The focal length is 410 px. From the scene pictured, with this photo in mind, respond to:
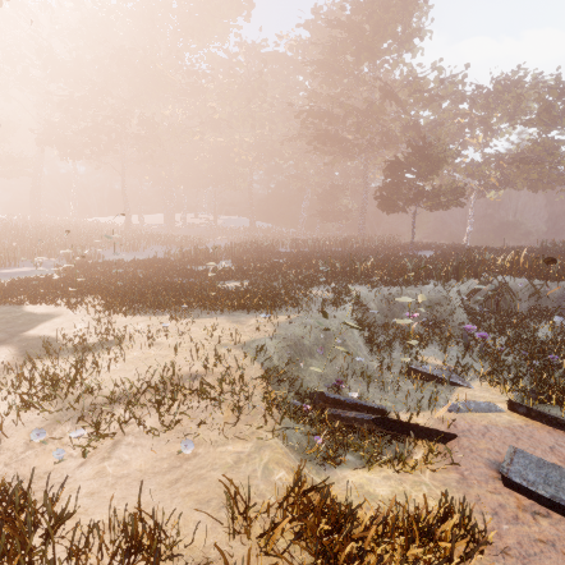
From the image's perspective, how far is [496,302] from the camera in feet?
56.1

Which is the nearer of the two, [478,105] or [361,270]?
[361,270]

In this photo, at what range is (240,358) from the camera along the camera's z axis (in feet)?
25.2

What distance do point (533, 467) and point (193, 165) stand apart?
3124 inches

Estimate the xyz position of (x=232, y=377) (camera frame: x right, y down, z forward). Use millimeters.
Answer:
(-920, 1700, 7112)

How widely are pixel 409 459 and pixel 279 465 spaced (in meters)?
2.09

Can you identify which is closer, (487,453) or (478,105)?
(487,453)

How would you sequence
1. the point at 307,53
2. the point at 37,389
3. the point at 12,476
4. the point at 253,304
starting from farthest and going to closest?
the point at 307,53 > the point at 253,304 > the point at 37,389 > the point at 12,476

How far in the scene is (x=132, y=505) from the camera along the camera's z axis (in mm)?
4634

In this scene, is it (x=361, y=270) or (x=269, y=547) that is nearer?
(x=269, y=547)

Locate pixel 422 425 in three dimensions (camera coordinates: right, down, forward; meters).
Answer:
(2.39, 2.49, 7.17)

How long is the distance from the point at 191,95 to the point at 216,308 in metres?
48.4

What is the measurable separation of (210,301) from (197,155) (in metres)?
70.4

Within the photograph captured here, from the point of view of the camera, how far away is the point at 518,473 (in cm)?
566

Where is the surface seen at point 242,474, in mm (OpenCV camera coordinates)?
(-531, 2460, 5074)

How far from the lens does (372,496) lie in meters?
5.24

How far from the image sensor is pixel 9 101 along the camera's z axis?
49367 millimetres

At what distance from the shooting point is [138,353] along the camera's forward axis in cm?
833

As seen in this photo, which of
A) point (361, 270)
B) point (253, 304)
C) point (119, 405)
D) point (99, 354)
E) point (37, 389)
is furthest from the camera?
point (361, 270)

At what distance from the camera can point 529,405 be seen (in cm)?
803

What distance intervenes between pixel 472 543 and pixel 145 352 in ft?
21.2

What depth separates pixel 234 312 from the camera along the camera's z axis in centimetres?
1135

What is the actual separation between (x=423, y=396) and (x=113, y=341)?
22.3ft
